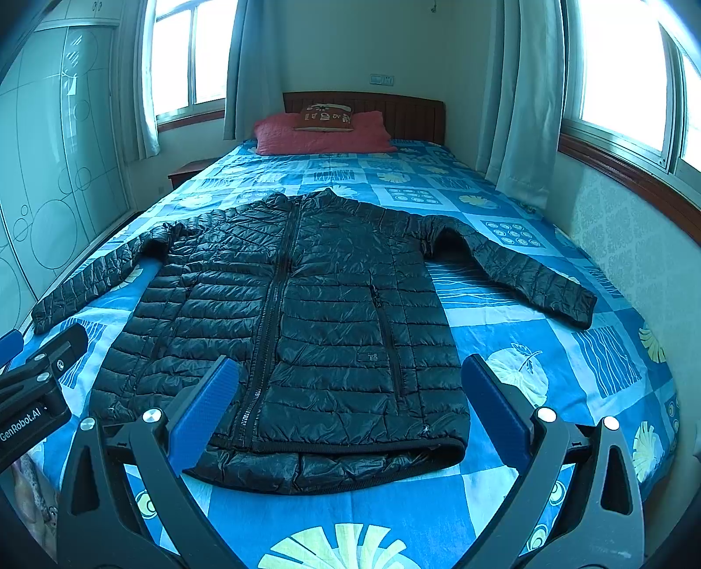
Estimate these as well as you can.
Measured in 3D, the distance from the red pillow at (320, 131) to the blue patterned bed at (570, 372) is 156.2 cm.
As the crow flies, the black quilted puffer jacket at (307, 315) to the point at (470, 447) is 27.3 cm.
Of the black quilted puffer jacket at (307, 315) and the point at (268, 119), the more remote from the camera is the point at (268, 119).
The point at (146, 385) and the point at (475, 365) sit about 33.6 cm from each other.
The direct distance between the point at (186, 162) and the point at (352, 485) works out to 238.1 cm.
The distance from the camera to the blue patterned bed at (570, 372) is 30.1 cm.
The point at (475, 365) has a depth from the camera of 9.5 cm.
